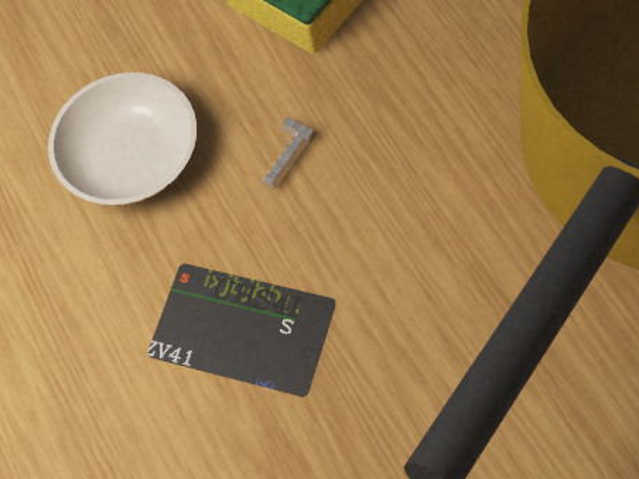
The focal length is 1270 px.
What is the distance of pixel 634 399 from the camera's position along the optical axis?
0.61m

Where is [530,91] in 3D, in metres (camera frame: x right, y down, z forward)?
(0.097, -0.068, 0.590)

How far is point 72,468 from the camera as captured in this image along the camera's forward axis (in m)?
0.62

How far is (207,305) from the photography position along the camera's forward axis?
2.144 feet

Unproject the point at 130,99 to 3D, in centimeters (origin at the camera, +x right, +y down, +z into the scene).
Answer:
(-10.5, -7.8, 70.4)

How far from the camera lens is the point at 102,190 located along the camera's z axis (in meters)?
0.68

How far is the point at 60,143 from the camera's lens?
68.8 centimetres

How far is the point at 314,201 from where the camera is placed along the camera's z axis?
0.67 m

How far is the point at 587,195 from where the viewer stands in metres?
0.55

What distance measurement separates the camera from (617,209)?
1.791 feet
